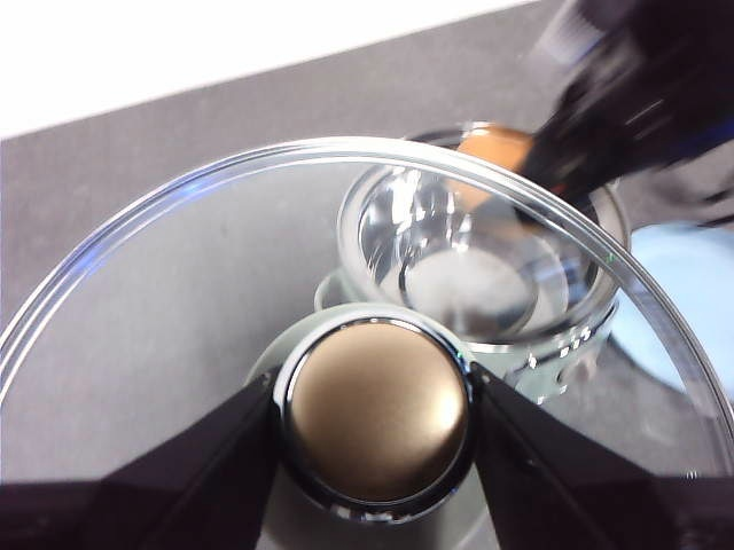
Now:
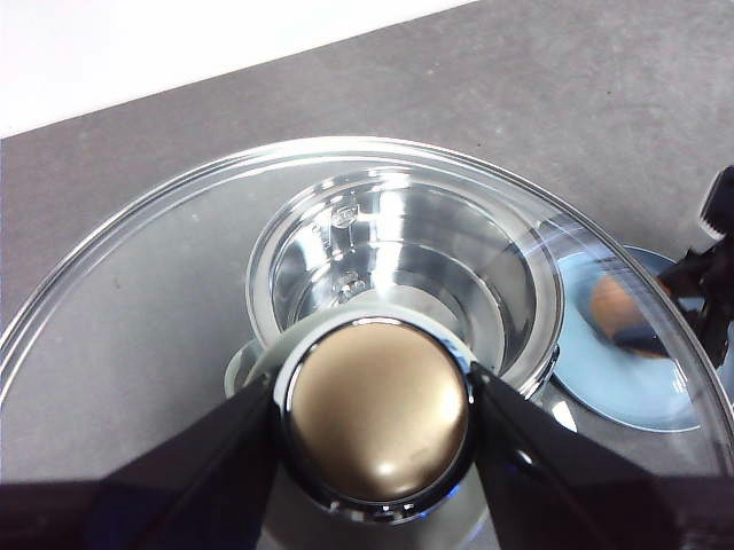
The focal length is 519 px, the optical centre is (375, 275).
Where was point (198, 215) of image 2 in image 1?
[296, 176]
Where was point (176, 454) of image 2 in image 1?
on the gripper
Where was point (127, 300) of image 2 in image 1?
[233, 242]
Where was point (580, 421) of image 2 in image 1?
[639, 381]
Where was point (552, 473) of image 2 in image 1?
on the gripper
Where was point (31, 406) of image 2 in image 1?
[150, 320]
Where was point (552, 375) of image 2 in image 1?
[614, 337]
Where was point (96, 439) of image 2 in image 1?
[201, 351]
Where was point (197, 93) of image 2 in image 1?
[302, 71]
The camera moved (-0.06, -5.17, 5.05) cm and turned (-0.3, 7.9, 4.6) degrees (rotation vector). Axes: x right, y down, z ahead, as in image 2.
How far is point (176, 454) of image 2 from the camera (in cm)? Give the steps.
Same point in image 1: it moves with the camera, so can't triangulate
Estimated depth ≈ 8.7 cm
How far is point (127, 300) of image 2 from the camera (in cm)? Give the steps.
Same point in image 1: (233, 242)
Lens distortion: small
Without the rotation = (233, 242) rotated by (0.3, -7.9, -4.6) degrees = (150, 253)
Disparity in y = 253 - 300 = -47 px
Pixels from centre = 253 - 275 = -22 px
Depth = (focal length * move down - pixels from centre * move ahead) / disparity = (519 * (-5.17) - (-22) * 5.05) / (-47) = (-2683.23 - (-111.1)) / (-47) = -2572.13 / (-47) = 54.7 cm
